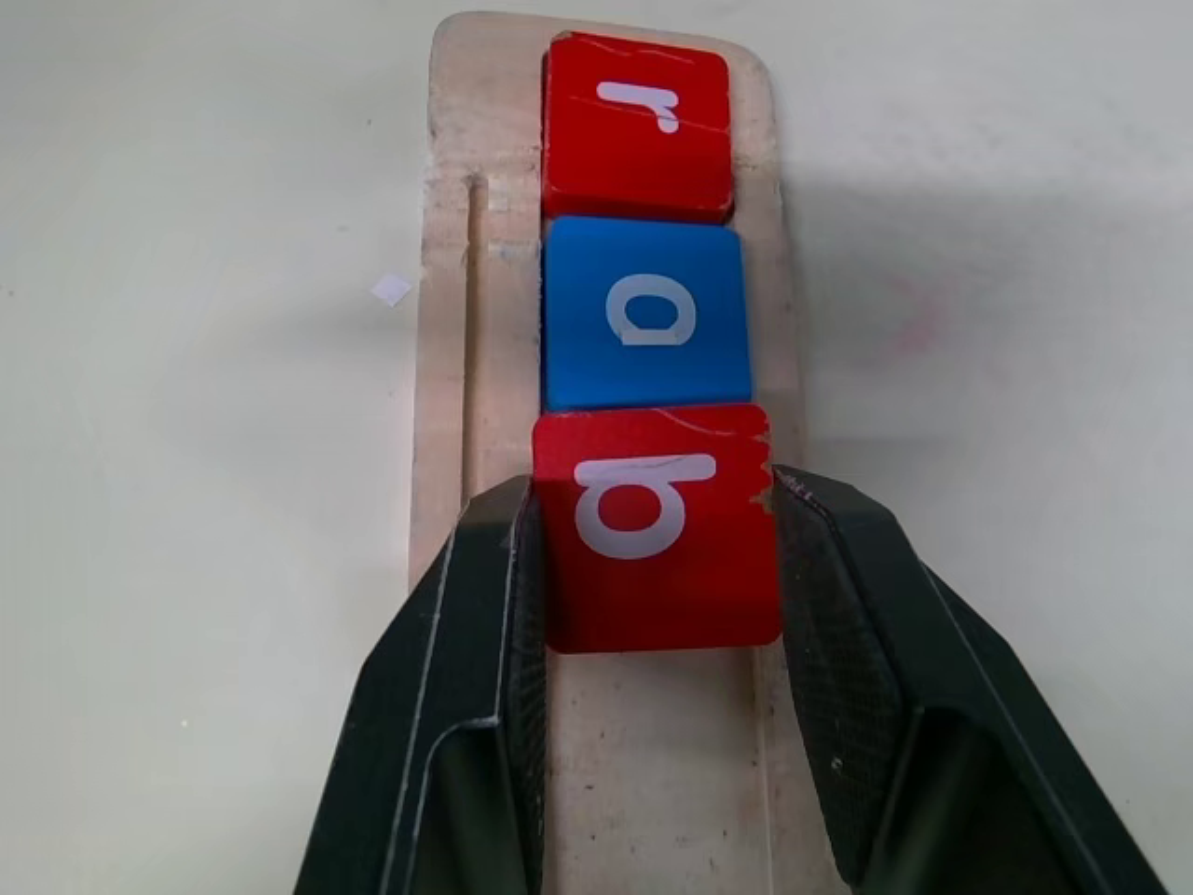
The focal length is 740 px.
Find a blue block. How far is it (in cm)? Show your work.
Pixel: (644, 297)
Edge pixels: (543, 314), (744, 309)
Size in pixels = sqrt((744 - 543)^2 + (314 - 309)^2) = 201 px
Actual size: about 3.4 cm
Distance from the camera = focal length * actual size / size in pixels = 740 * 3.4 / 201 = 12.5 cm
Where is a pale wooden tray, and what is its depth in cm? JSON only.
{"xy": [681, 791], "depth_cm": 11.1}
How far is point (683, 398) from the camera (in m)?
0.12
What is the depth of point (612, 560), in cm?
9.8
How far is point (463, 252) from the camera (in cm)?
12.9
